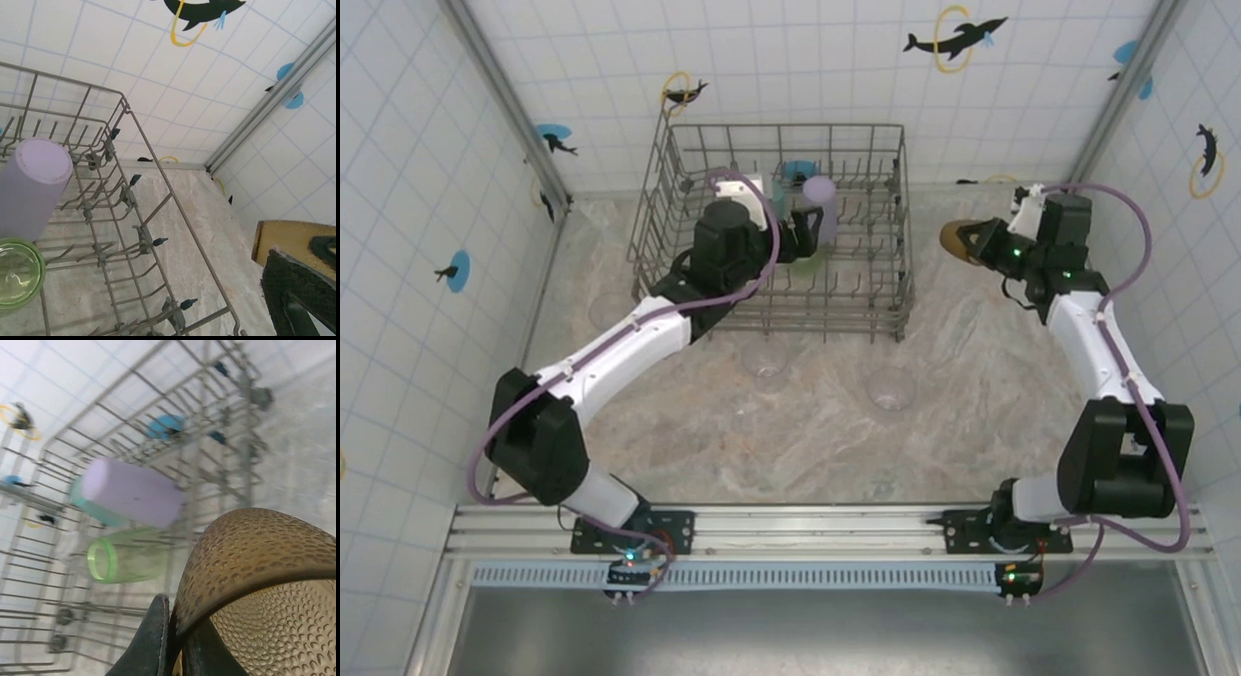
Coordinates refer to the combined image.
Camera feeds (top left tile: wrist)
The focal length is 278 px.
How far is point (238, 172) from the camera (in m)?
0.778
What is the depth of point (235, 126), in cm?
74.5
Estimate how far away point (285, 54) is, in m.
0.602
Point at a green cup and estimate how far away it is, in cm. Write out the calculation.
Location: (15, 273)
Opposite edges: (12, 239), (23, 305)
Span in the image = sqrt((23 - 12)^2 + (305 - 239)^2) = 67 px
True span ≈ 5.9 cm
Depth = focal length * true span / span in the image = 278 * 5.9 / 67 = 24.5 cm
